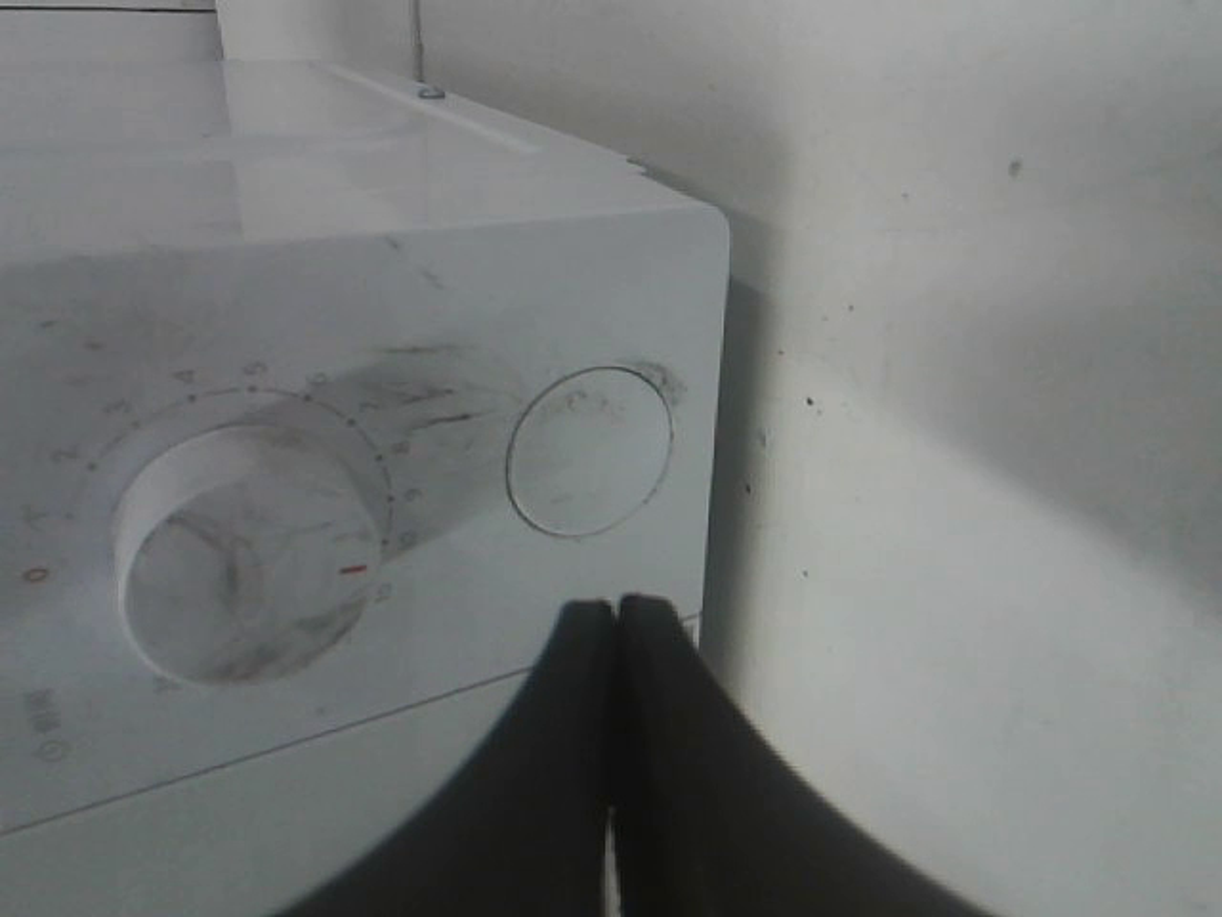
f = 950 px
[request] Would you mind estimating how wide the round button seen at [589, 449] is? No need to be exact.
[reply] 4 cm
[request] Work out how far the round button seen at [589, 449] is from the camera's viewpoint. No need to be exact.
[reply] 18 cm
